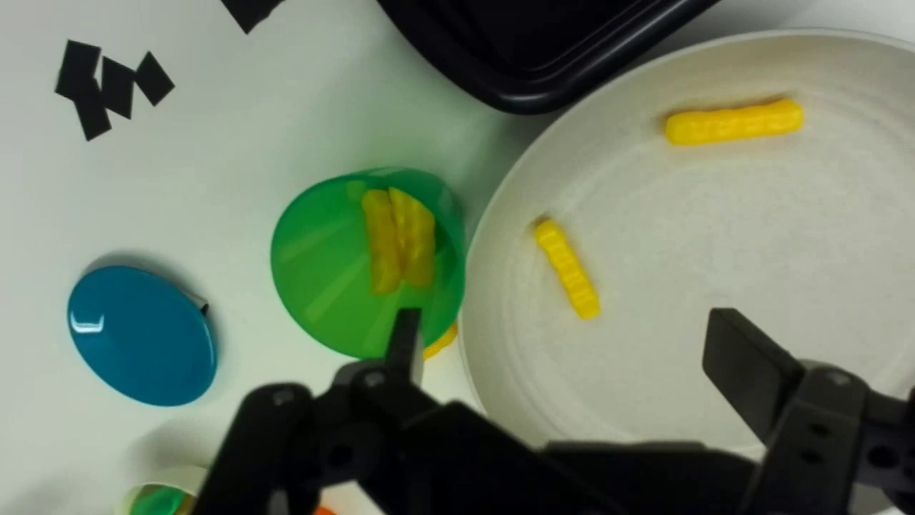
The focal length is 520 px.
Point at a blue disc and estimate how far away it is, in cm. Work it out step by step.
Position in the image: (144, 336)
Edge pixels: (68, 298), (215, 372)
Size in the image = √((215 − 68)² + (372 − 298)²) = 165 px
Real size ≈ 10.0 cm
Depth = focal length × real size ÷ size in the image = 520 × 10.0 ÷ 165 = 31.5 cm
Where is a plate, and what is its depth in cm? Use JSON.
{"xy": [665, 236], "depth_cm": 25.8}
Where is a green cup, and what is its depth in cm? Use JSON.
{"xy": [318, 251], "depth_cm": 23.8}
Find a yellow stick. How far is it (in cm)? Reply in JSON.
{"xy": [736, 124], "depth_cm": 22.5}
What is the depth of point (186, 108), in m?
0.274
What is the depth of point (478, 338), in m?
0.263
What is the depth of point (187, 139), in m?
0.280
